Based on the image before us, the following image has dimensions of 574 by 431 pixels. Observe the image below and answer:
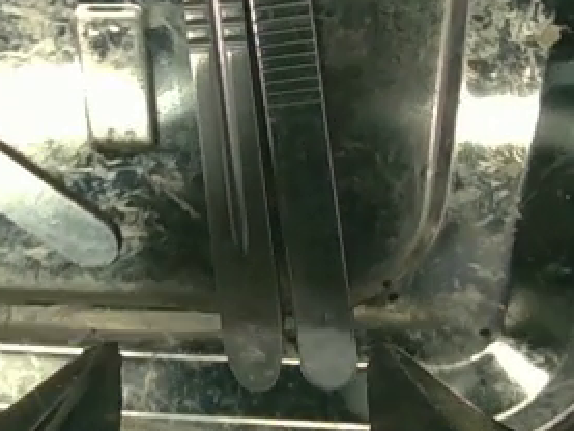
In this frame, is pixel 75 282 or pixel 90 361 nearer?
pixel 90 361

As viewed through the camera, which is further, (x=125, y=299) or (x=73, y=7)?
(x=125, y=299)

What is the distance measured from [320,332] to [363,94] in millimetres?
48

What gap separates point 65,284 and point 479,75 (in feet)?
0.280

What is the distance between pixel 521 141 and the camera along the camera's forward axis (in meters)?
0.137

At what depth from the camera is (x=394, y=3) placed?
0.127 m

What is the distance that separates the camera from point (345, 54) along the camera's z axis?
0.432 feet

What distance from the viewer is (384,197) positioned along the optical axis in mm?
143

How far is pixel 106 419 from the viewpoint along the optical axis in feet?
0.426

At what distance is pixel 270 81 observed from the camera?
0.441 ft

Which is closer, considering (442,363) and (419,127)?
(419,127)

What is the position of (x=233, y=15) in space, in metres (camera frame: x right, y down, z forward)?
(-0.009, -0.031, 0.130)

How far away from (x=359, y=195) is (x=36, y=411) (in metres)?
0.066

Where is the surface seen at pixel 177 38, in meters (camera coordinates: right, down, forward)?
(-0.018, -0.028, 0.132)

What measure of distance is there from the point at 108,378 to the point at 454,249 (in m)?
0.065

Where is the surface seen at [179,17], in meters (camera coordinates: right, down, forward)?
(-0.017, -0.031, 0.131)

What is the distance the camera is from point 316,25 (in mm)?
130

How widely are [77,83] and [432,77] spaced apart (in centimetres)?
5.8

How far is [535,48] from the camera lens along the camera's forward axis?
5.10 inches

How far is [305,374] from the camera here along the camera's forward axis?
16.2 cm

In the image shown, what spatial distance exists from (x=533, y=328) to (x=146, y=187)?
0.250ft
